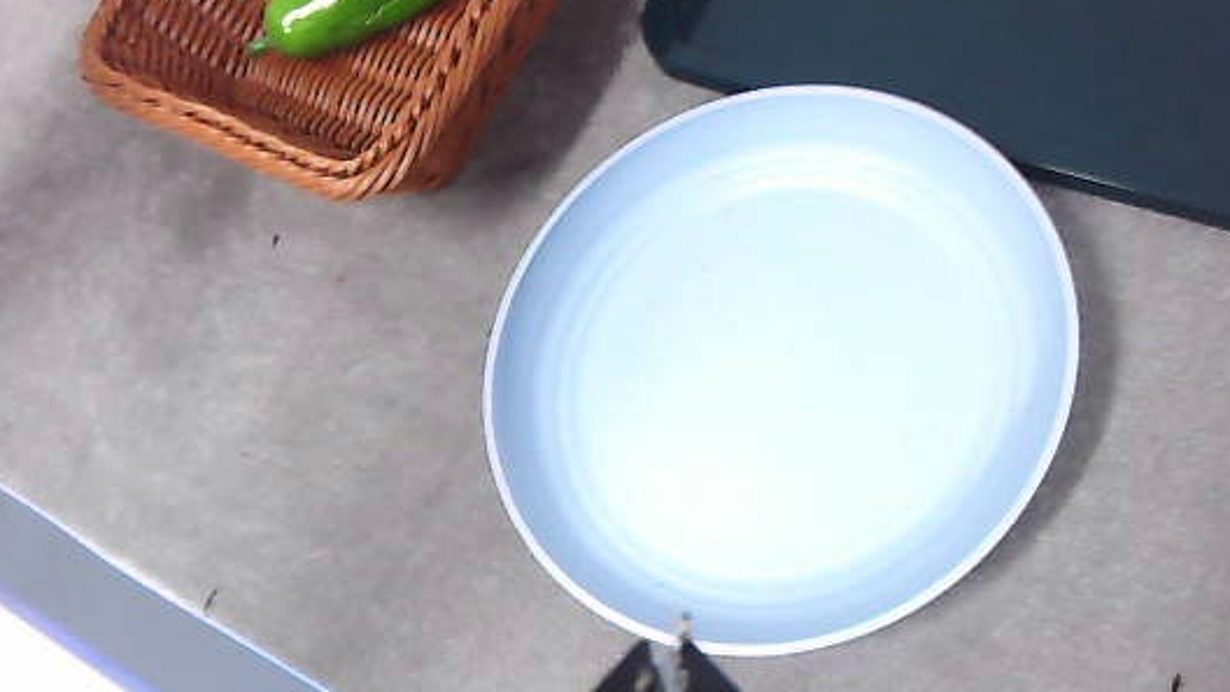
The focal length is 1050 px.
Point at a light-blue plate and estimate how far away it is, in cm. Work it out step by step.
Pixel: (786, 364)
Edges: (485, 371), (1077, 371)
Apparent size = 1077 - 485 = 592 px
True size: about 19.8 cm
Depth = focal length * true size / apparent size = 1050 * 19.8 / 592 = 35.1 cm
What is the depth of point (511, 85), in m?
0.447
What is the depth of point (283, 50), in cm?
45.9
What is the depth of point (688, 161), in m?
0.391
